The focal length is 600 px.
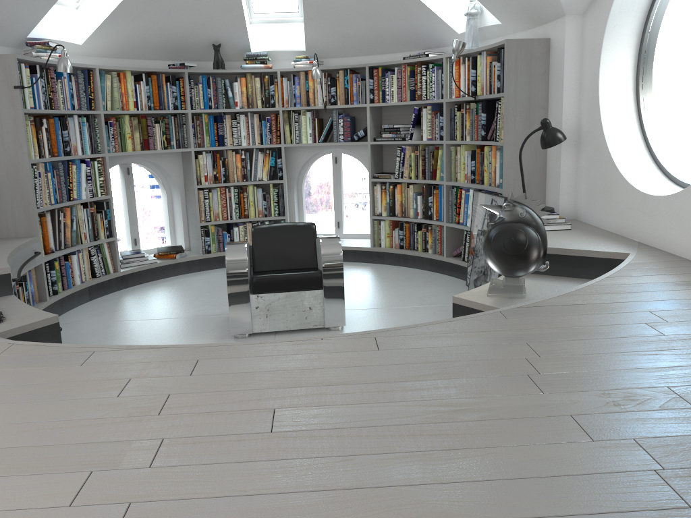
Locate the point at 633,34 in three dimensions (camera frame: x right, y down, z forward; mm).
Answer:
(1921, -1382, 3992)

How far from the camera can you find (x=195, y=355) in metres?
2.07

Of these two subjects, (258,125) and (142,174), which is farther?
(142,174)

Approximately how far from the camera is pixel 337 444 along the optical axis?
4.78 ft

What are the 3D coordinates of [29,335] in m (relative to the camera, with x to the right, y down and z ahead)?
(-1.61, 0.48, 3.05)

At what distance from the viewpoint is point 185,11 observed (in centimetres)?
558

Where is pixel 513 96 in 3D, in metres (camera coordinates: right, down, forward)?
(1.29, -1.11, 4.61)

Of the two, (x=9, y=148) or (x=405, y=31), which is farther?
(x=405, y=31)

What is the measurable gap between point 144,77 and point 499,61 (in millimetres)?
3286

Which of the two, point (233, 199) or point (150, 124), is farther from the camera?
point (233, 199)

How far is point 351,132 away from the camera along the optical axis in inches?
246

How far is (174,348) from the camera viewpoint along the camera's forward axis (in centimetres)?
214

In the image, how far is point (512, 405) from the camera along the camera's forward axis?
5.34 ft

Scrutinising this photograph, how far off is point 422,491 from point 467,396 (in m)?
0.47

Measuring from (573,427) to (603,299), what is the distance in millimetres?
1180

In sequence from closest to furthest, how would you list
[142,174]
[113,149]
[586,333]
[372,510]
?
1. [372,510]
2. [586,333]
3. [113,149]
4. [142,174]

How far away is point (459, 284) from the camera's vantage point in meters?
5.42

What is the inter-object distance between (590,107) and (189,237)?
422 cm

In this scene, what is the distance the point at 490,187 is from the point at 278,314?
6.87 feet

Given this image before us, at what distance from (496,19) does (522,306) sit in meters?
3.42

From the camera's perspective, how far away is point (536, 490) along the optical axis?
1252mm

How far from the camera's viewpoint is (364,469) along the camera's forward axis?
1347 millimetres

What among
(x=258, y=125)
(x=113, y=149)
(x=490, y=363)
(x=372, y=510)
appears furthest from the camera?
(x=258, y=125)
